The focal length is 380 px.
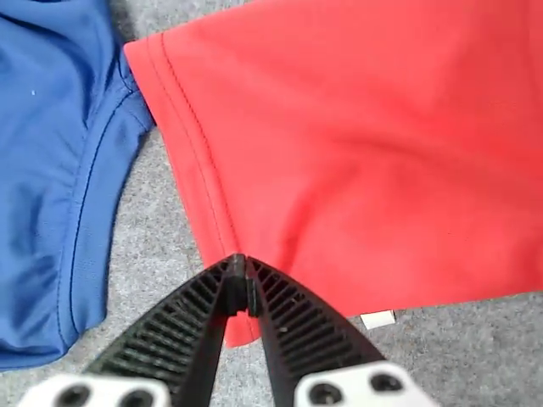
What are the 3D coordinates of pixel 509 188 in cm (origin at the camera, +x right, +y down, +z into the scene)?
(11.1, -0.5, 17.3)

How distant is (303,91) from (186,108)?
5.6 cm

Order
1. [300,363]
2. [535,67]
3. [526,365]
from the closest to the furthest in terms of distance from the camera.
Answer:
1. [300,363]
2. [535,67]
3. [526,365]

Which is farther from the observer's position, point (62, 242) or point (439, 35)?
point (62, 242)

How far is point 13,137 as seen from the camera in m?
0.20

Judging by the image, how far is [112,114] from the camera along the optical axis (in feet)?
0.61

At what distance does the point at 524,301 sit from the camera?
0.18 meters

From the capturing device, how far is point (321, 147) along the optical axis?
0.588ft

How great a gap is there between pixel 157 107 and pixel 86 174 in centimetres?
5.1

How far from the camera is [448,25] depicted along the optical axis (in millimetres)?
165

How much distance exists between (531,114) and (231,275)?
0.15m

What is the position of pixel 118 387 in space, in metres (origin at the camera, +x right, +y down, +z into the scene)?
(-0.027, 0.035, 0.072)

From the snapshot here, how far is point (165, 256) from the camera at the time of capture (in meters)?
0.20

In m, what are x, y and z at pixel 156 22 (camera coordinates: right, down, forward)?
(-0.049, -0.082, 0.180)

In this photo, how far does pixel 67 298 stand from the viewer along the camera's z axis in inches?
7.92

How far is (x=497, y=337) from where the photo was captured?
18.7cm

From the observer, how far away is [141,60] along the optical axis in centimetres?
18.1

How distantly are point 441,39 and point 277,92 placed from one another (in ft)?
0.24

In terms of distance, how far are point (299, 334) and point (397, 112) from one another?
12.1 cm

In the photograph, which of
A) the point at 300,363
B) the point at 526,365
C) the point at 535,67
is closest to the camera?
the point at 300,363

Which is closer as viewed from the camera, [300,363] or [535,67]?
[300,363]

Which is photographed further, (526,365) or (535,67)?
(526,365)

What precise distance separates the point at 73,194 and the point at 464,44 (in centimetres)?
19.7
